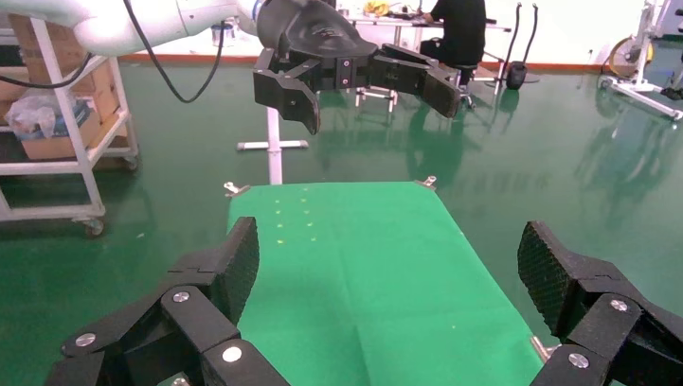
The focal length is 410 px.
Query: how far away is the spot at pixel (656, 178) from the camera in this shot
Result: About 310.7 cm.
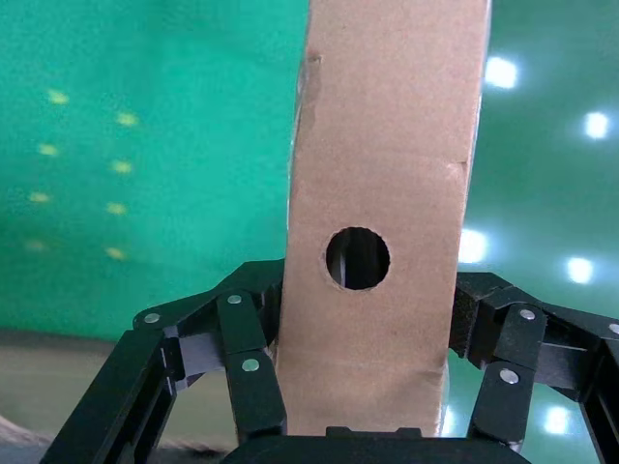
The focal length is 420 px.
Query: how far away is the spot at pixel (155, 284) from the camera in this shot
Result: About 47.6 cm.
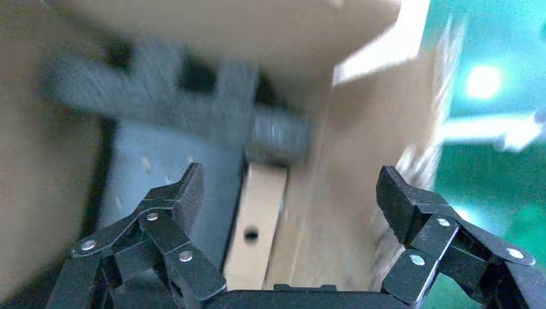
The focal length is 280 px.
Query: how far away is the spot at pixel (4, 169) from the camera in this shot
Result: About 22.1 cm.
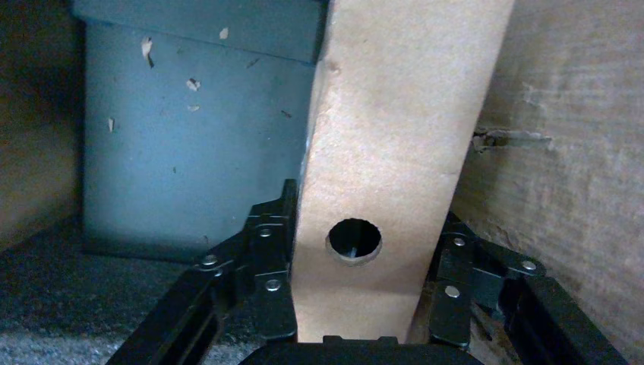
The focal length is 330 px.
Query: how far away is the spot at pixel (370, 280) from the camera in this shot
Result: About 12.6 cm.
